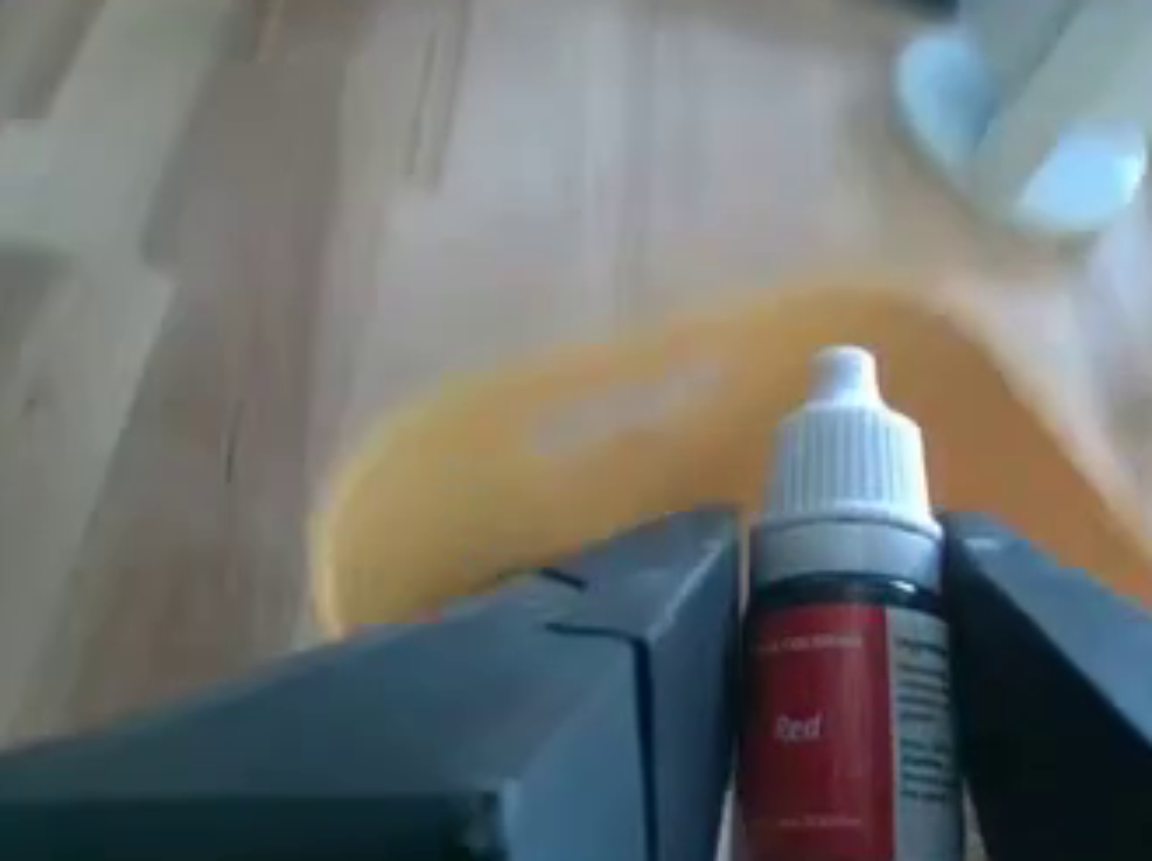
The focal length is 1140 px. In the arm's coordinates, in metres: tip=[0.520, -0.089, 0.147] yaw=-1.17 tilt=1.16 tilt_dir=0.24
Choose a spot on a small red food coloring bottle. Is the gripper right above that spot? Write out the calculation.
Small red food coloring bottle: pixel (842, 726)
Spot straight below the gripper: (851, 552)
Gap right in the picture ≈ -0.006 m
Gap up in the picture ≈ -0.022 m
Picture right, in the arm's axes = (cos(yaw), sin(yaw)) = (cos(-1.17), sin(-1.17)) = (0.390, -0.921)
Picture up, in the arm's axes = (-sin(yaw), cos(yaw)) = (0.921, 0.390)
Move = gap right · picture right + gap up · picture up = -0.006 · (0.390, -0.921) + (-0.022) · (0.921, 0.390) = (-0.023, -0.003) m
New position = tip + move = (0.520, -0.089) + (-0.023, -0.003) = (0.497, -0.092) m
Distance to move = √((-0.023)² + (-0.003)²) = 0.023 m
Lined up (within 0.02 m)? 0.023 ≥ 0.02, so no
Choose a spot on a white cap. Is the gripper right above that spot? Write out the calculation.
White cap: pixel (842, 456)
Spot straight below the gripper: (851, 552)
Gap right in the picture ≈ -0.006 m
Gap up in the picture ≈ 0.001 m
Picture right, in the arm's axes = (cos(yaw), sin(yaw)) = (cos(-1.17), sin(-1.17)) = (0.390, -0.921)
Picture up, in the arm's axes = (-sin(yaw), cos(yaw)) = (0.921, 0.390)
Move = gap right · picture right + gap up · picture up = -0.006 · (0.390, -0.921) + 0.001 · (0.921, 0.390) = (-0.001, 0.006) m
New position = tip + move = (0.520, -0.089) + (-0.001, 0.006) = (0.519, -0.083) m
Distance to move = √((-0.001)² + 0.006²) = 0.006 m
Lined up (within 0.02 m)? 0.006 < 0.02, so yes
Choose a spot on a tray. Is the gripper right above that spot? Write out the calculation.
Tray: pixel (477, 484)
Spot straight below the gripper: (851, 552)
Gap right in the picture ≈ -0.031 m
Gap up in the picture ≈ 0.063 m
Picture right, in the arm's axes = (cos(yaw), sin(yaw)) = (cos(-1.17), sin(-1.17)) = (0.390, -0.921)
Picture up, in the arm's axes = (-sin(yaw), cos(yaw)) = (0.921, 0.390)
Move = gap right · picture right + gap up · picture up = -0.031 · (0.390, -0.921) + 0.063 · (0.921, 0.390) = (0.046, 0.053) m
New position = tip + move = (0.520, -0.089) + (0.046, 0.053) = (0.566, -0.036) m
Distance to move = √(0.046² + 0.053²) = 0.070 m
Lined up (within 0.02 m)? 0.070 ≥ 0.02, so no
